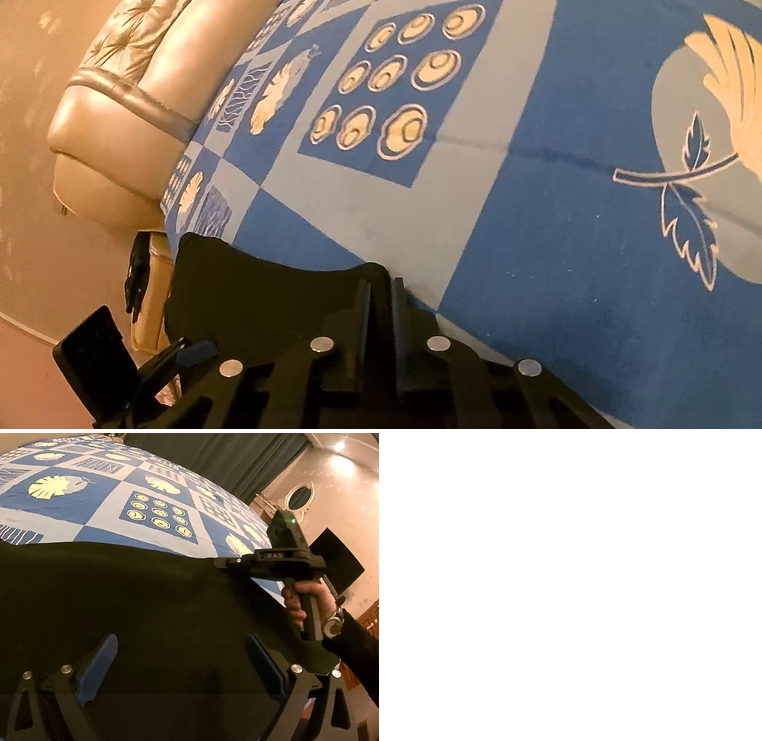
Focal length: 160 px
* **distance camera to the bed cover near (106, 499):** 23.5 cm
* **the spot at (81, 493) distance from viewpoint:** 20.7 cm
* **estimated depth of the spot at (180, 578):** 17.4 cm
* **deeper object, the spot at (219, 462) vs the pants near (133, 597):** The spot at (219, 462)
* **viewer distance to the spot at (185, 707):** 9.3 cm
